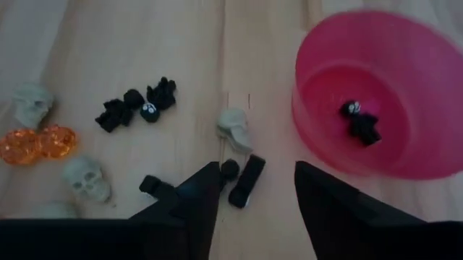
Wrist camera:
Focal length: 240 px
Operator: Sliding the camera sideways to get the pink bowl at (377,61) out of the shot quickest, which way should it move, right or left?
Robot: left
Operator: If the camera turned away from the whitish skull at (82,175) by mistake, from which edge of the view would the whitish skull leave, right or left?
Robot: left
Operator: Imagine wiping the image blank with a sideways stroke beginning at the right border. Does the pink bowl at (377,61) vanish ahead of the centre point?
Robot: yes
